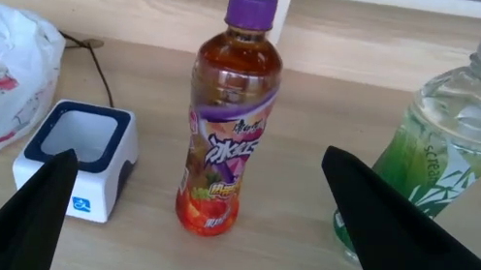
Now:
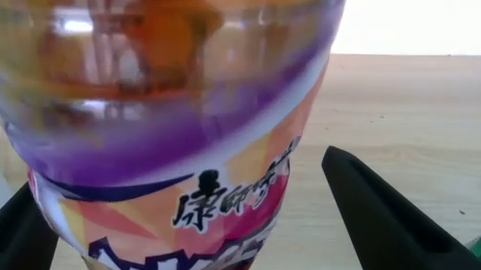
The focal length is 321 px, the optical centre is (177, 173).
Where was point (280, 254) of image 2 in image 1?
[268, 191]
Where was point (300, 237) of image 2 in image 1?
[281, 186]
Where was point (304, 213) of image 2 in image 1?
[288, 175]
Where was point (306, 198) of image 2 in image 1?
[292, 168]
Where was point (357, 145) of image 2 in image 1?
[335, 144]
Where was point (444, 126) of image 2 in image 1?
hidden
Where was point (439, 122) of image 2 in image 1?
hidden
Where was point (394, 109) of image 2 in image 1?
[370, 126]
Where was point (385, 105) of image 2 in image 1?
[366, 122]
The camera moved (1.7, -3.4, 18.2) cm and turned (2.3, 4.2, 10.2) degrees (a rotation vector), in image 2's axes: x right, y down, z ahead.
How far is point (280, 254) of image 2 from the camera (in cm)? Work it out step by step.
Match in image 1: (268, 191)
Lens distortion: small
With the camera's turn undone = (268, 191) rotated by (-2.3, -4.2, -10.2) degrees = (246, 189)
Shift in y = 189 - 254 = -65 px
Pixels from centre = 189 - 173 = 16 px
Depth = (focal length × move down - pixels from centre × move ahead) / shift = (321 × (-3.4) - 16 × 18.2) / (-65) = (-1091.4 - 291.2) / (-65) = -1382.6 / (-65) = 21.3 cm
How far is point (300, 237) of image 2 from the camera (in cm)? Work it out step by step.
Match in image 1: (281, 186)
Lens distortion: small
With the camera's turn undone = (281, 186) rotated by (-2.3, -4.2, -10.2) degrees = (258, 182)
Shift in y = 182 - 237 = -55 px
Pixels from centre = 182 - 173 = 9 px
Depth = (focal length × move down - pixels from centre × move ahead) / shift = (321 × (-3.4) - 9 × 18.2) / (-55) = (-1091.4 - 163.8) / (-55) = -1255.2 / (-55) = 22.8 cm
